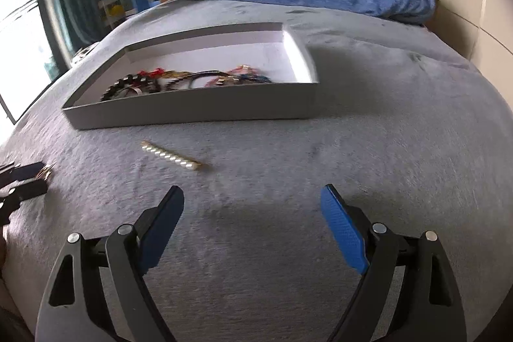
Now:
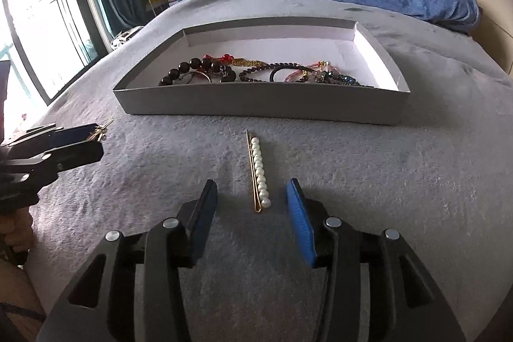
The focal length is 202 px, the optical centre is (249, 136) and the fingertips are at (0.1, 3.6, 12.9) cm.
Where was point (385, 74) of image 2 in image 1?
[303, 69]
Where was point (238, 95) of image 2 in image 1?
[159, 104]
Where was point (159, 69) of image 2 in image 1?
[102, 86]
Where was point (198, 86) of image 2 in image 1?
[128, 100]
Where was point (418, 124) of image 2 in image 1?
[340, 114]
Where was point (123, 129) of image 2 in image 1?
[71, 144]
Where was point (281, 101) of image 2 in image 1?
[196, 105]
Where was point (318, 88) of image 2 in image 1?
[228, 90]
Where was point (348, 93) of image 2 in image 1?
[257, 91]
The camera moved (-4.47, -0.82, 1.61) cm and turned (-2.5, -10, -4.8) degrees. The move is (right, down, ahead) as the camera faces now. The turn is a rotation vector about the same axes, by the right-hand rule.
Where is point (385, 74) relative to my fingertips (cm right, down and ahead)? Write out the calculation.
Same point in image 1: (303, 69)
Lens distortion: too large to triangulate
Depth ≈ 16.7 cm
Right of the camera ≈ 14.1 cm
Down from the camera ≈ -6.5 cm
Offset = (right, down, depth) - fingertips = (14.1, -6.5, 16.7) - (0.1, 3.6, 12.9) = (14.0, -10.1, 3.8) cm
Would closing now pinch that exact spot? no
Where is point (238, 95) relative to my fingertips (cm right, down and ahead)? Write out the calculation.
Same point in image 1: (159, 104)
Lens distortion: too large to triangulate
Depth ≈ 15.7 cm
Right of the camera = (x - centre x) * depth / focal length = (238 - 249) * 15.7 / 202 = -0.9 cm
Down from the camera = (y - centre y) * depth / focal length = (95 - 136) * 15.7 / 202 = -3.2 cm
Offset = (right, down, depth) - fingertips = (-0.9, -3.2, 15.7) - (0.1, 3.6, 12.9) = (-1.0, -6.8, 2.8) cm
Would closing now pinch that exact spot? no
